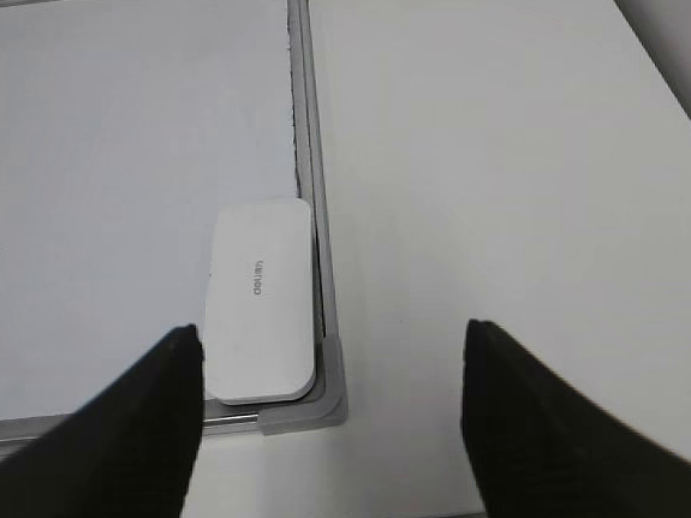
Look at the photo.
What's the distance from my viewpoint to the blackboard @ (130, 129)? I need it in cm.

45.8cm.

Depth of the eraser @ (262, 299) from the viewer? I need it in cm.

32.6cm.

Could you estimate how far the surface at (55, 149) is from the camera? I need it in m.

0.451m.

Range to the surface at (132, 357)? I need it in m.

0.349m.

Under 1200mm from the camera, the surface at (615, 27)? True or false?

True.

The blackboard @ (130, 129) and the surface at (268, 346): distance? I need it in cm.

24.5cm.

